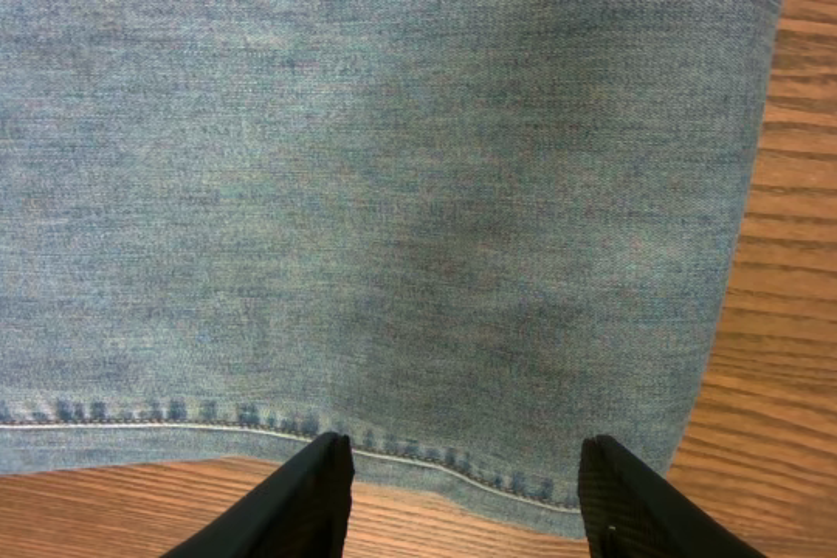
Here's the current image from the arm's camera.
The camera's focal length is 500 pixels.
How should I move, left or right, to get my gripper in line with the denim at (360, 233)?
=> Left.
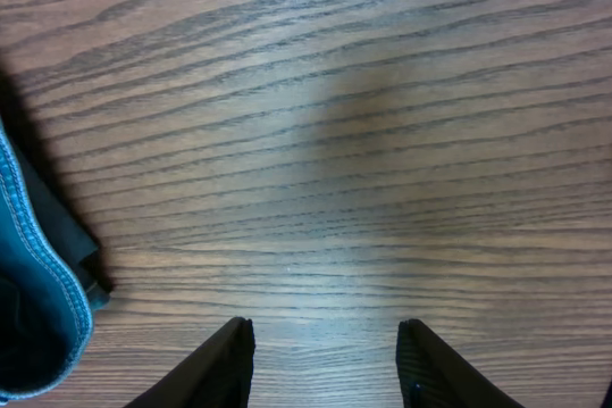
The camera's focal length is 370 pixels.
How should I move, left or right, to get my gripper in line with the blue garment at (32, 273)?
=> Left.
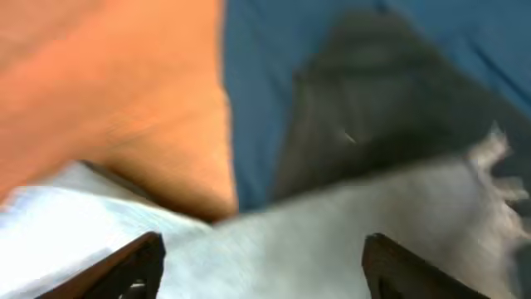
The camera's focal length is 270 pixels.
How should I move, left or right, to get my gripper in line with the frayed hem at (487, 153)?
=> Right.
